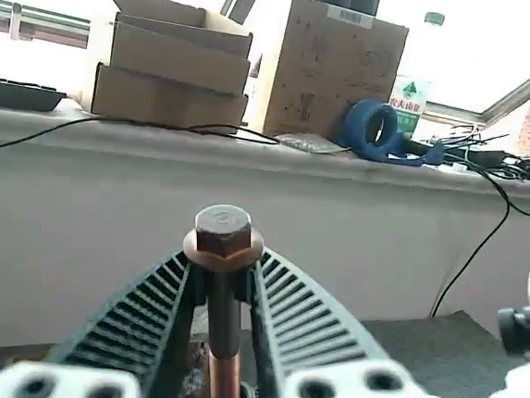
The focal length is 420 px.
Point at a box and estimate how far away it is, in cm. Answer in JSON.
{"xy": [333, 56], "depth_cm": 54.3}
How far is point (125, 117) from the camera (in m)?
0.421
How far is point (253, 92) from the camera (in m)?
0.578
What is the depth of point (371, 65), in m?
0.566
